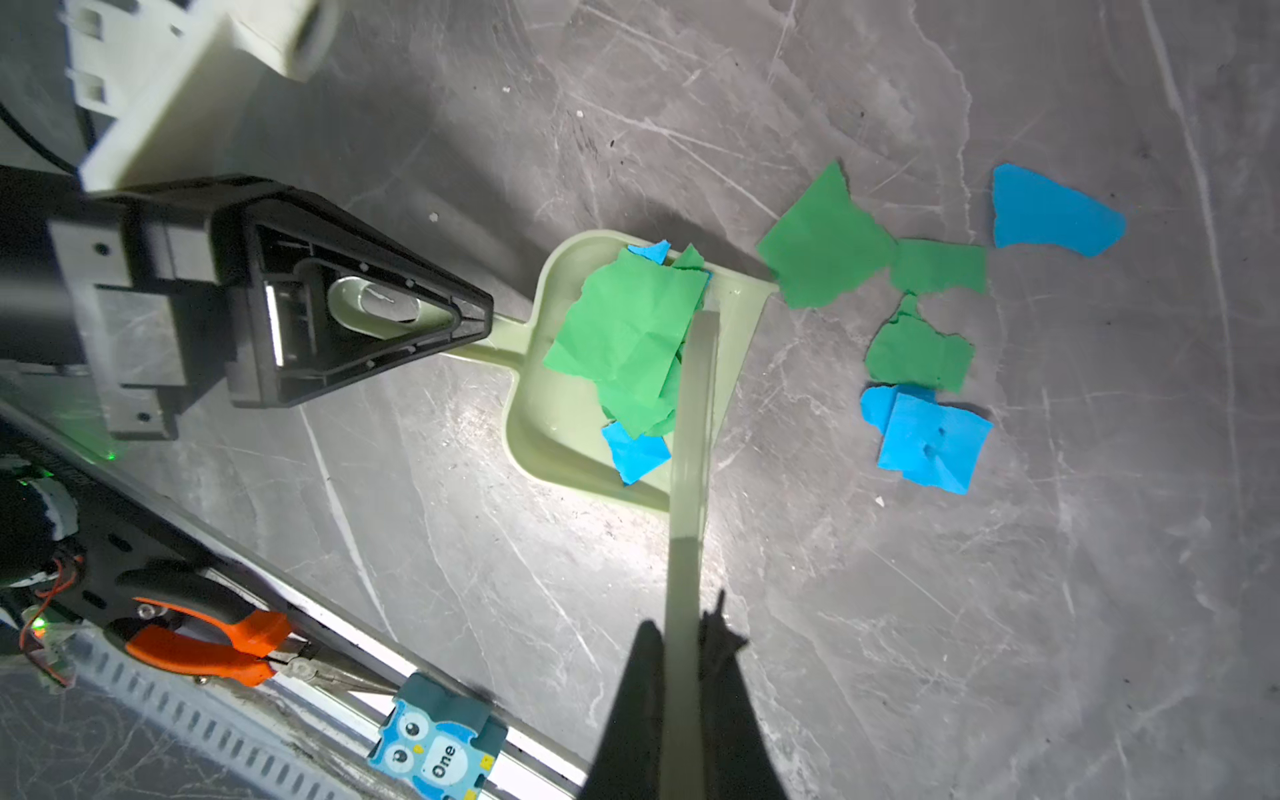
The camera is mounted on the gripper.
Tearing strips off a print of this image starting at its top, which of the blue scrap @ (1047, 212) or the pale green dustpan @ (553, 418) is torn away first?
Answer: the blue scrap
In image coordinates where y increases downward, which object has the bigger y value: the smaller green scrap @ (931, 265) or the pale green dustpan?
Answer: the pale green dustpan
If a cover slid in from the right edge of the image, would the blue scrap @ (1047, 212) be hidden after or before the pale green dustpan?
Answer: before
